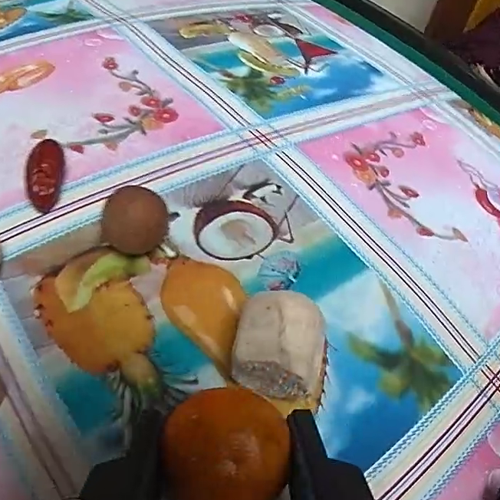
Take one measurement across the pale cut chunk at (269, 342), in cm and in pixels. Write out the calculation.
Physical span ≈ 2.6 cm
Edge pixels: (236, 336), (324, 352)
Span in the image = √((324 − 236)² + (352 − 336)²) = 89 px
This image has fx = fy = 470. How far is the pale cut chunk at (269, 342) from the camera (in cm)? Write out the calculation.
Depth = focal length × physical span / span in the image = 470 × 2.6 / 89 = 13.7 cm
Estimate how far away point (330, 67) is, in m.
0.272
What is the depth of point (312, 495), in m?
0.087
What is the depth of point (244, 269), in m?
0.168
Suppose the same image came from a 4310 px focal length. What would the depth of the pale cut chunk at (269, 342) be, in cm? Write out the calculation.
Depth = focal length × physical span / span in the image = 4310 × 2.6 / 89 = 125.9 cm
